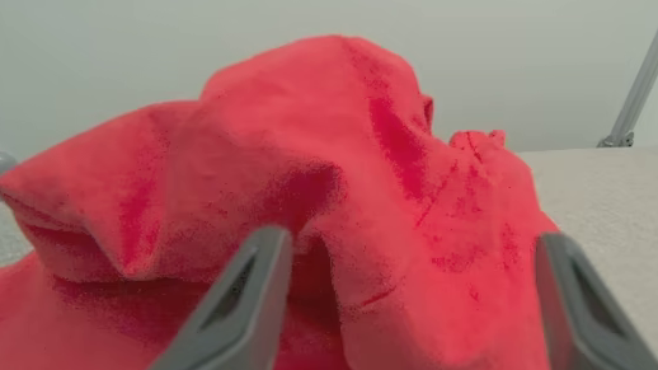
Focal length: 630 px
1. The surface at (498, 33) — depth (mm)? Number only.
875
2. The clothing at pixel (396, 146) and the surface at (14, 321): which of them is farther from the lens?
surface at (14, 321)
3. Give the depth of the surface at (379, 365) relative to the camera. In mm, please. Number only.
141
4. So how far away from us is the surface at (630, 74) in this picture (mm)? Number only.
1122
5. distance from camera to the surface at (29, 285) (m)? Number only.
0.206
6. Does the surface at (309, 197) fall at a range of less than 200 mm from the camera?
Yes
